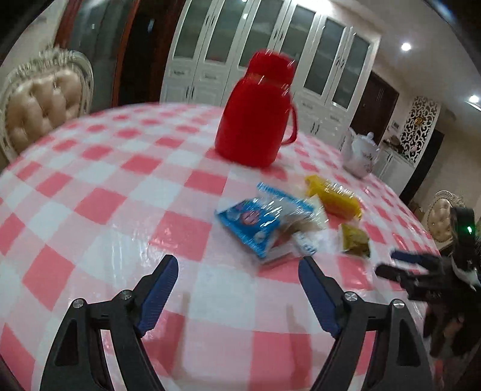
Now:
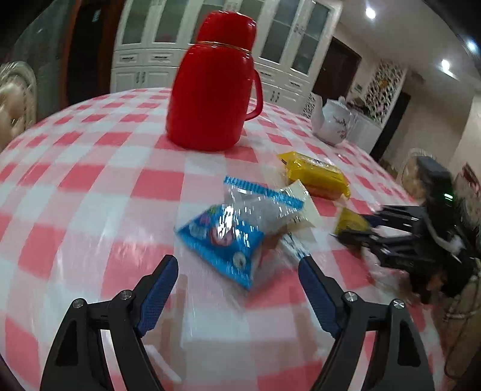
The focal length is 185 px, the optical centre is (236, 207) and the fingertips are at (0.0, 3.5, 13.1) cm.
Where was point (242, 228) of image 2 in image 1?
[265, 216]
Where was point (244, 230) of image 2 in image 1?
[266, 218]
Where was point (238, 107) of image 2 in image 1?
[275, 134]
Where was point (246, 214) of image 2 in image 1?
[269, 208]
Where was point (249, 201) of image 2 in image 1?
[273, 200]
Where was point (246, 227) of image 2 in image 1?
[268, 215]
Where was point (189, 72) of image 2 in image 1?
[238, 100]
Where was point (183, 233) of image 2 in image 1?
[221, 215]
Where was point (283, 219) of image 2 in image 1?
[296, 216]
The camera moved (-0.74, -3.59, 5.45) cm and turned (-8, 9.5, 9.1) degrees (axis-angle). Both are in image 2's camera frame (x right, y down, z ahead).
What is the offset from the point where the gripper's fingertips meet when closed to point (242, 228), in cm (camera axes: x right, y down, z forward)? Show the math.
In image 1: (265, 216)
Lens distortion: small
Corrected for the turn = (265, 216) rotated by (8, -9.5, -9.1) degrees = (233, 188)
Parallax in y = 188 - 228 = -40 px
Pixels from centre = 188 - 207 = -19 px
Depth = (focal length × move down - pixels from centre × move ahead) / parallax = (185 × (-3.59) - (-19) × 5.45) / (-40) = (-664.15 - (-103.55)) / (-40) = -560.6 / (-40) = 14.0 cm
Right of the camera = (x - centre x) × depth / focal length = (242 - 236) × 14.0 / 185 = 0.5 cm
Down from the camera = (y - centre y) × depth / focal length = (228 - 207) × 14.0 / 185 = 1.6 cm
Offset = (right, down, depth) - fingertips = (0.5, 1.6, 14.0) - (0.0, 3.5, 13.1) = (0.5, -1.9, 0.9) cm
Between the fingers? maybe
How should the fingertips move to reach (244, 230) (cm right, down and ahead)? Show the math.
In image 1: (266, 218)
Lens distortion: small
Corrected for the turn = (266, 218) rotated by (8, -9.5, -9.1) degrees = (234, 190)
Parallax in y = 190 - 230 = -40 px
Pixels from centre = 190 - 207 = -17 px
Depth = (focal length × move down - pixels from centre × move ahead) / parallax = (185 × (-3.59) - (-17) × 5.45) / (-40) = (-664.15 - (-92.65)) / (-40) = -571.5 / (-40) = 14.3 cm
Right of the camera = (x - centre x) × depth / focal length = (244 - 236) × 14.3 / 185 = 0.6 cm
Down from the camera = (y - centre y) × depth / focal length = (230 - 207) × 14.3 / 185 = 1.8 cm
Offset = (right, down, depth) - fingertips = (0.6, 1.8, 14.3) - (0.0, 3.5, 13.1) = (0.6, -1.7, 1.2) cm
Between the fingers? no
